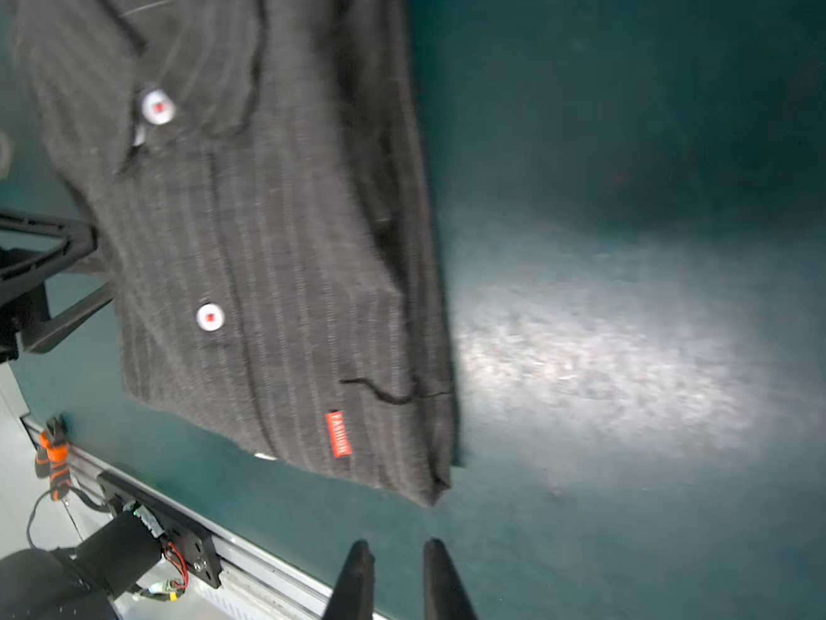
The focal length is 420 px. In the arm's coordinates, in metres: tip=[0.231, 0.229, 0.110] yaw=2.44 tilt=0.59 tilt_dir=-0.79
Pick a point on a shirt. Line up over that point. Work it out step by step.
Shirt: pixel (262, 254)
Where the gripper would land: (513, 371)
Gap right in the image ≈ -0.097 m
Gap up in the image ≈ 0.039 m
Image right, in the arm's axes = (cos(yaw), sin(yaw)) = (cos(2.44), sin(2.44)) = (-0.764, 0.645)
Image up, in the arm's axes = (-sin(yaw), cos(yaw)) = (-0.645, -0.764)
Move = gap right × image right + gap up × image up = -0.097 × (-0.764, 0.645) + 0.039 × (-0.645, -0.764) = (0.049, -0.092) m
New position = tip + move = (0.231, 0.229) + (0.049, -0.092) = (0.280, 0.137) m
Distance to move = √(0.049² + (-0.092)²) = 0.104 m
Lined up before the move (within 0.02 m)? 0.104 ≥ 0.02, so no
